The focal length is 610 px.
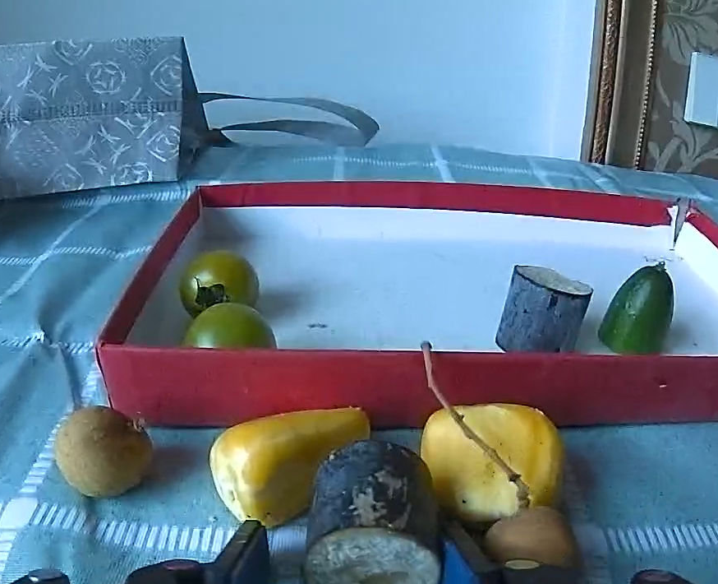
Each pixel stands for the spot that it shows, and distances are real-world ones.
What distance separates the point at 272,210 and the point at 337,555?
0.263 meters

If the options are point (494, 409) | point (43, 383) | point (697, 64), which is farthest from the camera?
point (697, 64)

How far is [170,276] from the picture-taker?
28.7cm

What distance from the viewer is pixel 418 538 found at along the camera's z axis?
0.428ft

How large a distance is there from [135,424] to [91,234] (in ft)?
0.783

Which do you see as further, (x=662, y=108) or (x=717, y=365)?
(x=662, y=108)

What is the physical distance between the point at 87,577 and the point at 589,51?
70.0 centimetres

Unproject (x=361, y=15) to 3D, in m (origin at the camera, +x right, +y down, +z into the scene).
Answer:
(0.003, -0.336, 0.692)

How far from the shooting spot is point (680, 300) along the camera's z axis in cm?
31.4

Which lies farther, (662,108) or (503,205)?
(662,108)

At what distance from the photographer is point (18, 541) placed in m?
0.155

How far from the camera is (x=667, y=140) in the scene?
2.206 ft

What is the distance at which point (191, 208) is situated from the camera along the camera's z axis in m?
0.338

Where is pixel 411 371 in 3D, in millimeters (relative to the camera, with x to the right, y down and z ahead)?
(17, 25, 196)

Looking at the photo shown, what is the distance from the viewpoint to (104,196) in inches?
17.51

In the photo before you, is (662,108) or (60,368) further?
(662,108)

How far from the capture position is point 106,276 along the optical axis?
32.1 centimetres

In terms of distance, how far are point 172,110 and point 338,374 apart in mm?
344

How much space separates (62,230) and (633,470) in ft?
1.221

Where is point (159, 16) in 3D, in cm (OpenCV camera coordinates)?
(-24.0, -34.9, 68.1)

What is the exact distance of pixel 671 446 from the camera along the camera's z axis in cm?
20.6

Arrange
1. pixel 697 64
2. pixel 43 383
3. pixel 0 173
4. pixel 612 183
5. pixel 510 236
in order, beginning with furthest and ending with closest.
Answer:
pixel 697 64, pixel 612 183, pixel 0 173, pixel 510 236, pixel 43 383

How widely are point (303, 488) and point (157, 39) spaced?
37.9 centimetres
